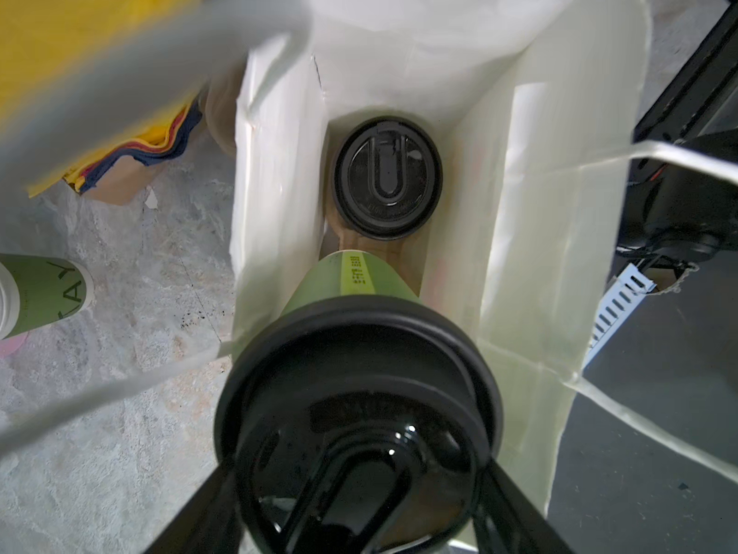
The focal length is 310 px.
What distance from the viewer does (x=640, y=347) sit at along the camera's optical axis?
390 millimetres

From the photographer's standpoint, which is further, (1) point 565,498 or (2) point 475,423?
(1) point 565,498

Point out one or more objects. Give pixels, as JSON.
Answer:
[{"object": "held cup", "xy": [348, 283]}]

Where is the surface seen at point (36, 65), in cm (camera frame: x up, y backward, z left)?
(20.0, -30.0, 33.6)

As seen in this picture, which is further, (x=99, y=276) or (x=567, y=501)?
(x=567, y=501)

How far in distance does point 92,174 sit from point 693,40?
0.651 meters

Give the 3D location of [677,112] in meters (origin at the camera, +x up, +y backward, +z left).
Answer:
(0.173, -0.372, -0.347)

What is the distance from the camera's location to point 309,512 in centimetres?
7.4

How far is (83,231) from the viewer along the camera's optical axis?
359 mm

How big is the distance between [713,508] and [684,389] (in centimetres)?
15.5

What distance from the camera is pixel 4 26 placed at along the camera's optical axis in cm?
29.5

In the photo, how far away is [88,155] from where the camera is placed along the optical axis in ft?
0.958

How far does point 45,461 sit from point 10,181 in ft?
1.094

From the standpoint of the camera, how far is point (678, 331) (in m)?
0.390

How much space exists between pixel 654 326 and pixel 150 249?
0.613 meters

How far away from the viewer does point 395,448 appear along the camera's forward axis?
0.071 m

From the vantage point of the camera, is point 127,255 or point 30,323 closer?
point 30,323

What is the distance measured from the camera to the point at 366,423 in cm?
7.0
